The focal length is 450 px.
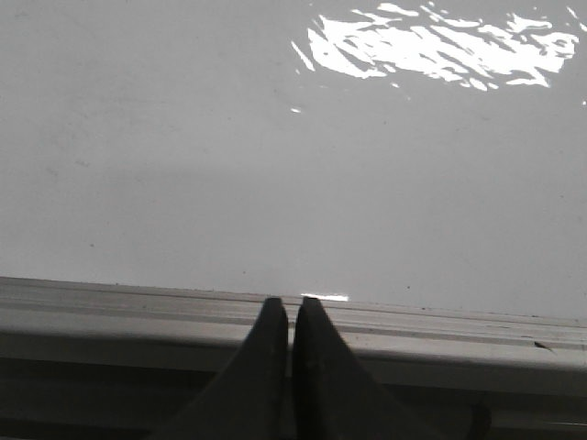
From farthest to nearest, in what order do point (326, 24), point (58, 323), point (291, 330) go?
point (326, 24), point (58, 323), point (291, 330)

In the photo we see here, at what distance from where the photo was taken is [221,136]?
17.5cm

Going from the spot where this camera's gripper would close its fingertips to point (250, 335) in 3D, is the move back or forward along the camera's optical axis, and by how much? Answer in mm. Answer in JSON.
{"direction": "back", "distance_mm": 25}

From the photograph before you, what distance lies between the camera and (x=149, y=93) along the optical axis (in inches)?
6.99

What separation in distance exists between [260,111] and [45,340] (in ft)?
0.365

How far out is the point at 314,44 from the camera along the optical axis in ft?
0.603

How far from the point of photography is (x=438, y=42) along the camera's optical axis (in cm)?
19.0

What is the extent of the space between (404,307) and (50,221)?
134 mm

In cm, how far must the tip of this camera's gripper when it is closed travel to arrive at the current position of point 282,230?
5.9

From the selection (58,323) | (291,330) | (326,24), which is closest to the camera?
(291,330)

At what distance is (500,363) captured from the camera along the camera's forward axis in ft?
0.542

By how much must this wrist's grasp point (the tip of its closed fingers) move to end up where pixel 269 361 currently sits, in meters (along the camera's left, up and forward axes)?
(0.004, 0.004, -0.034)

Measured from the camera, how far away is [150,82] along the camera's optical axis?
0.584 ft

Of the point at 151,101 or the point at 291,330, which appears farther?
the point at 151,101

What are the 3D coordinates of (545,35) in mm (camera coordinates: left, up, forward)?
(-108, 72, 196)

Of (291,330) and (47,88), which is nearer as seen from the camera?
(291,330)

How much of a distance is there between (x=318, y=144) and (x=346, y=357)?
0.105 m

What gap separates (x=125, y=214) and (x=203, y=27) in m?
0.079

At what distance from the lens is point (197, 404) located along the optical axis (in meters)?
0.069

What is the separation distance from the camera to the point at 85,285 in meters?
0.165

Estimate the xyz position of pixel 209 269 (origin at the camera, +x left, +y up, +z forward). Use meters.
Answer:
(0.031, -0.025, 0.168)

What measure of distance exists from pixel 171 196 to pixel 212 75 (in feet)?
0.165

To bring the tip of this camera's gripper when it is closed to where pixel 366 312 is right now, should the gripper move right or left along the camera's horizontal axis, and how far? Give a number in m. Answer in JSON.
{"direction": "right", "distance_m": 0.027}

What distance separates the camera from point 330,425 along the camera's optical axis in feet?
0.209

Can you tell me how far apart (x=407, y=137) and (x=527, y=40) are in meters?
0.072

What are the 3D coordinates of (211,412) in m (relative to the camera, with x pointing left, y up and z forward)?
(0.012, -0.031, 0.067)

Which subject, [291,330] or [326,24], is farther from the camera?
[326,24]
